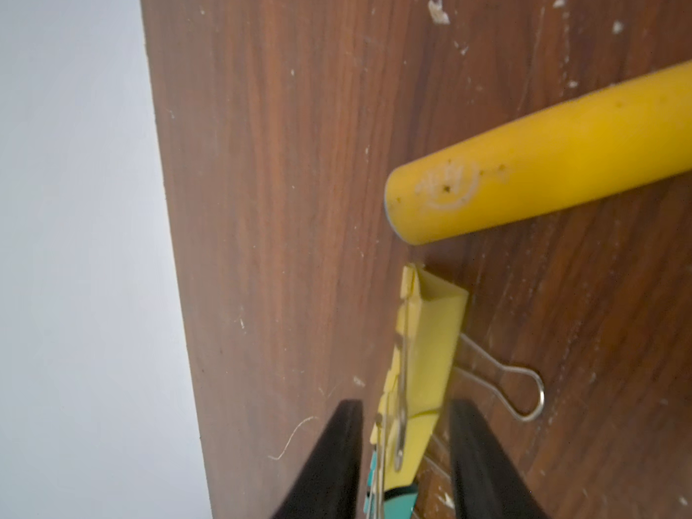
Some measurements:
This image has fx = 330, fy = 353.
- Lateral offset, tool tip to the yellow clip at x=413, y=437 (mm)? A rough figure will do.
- right 10 millimetres
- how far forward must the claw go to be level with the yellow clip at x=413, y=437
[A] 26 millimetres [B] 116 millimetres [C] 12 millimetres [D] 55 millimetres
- [A]
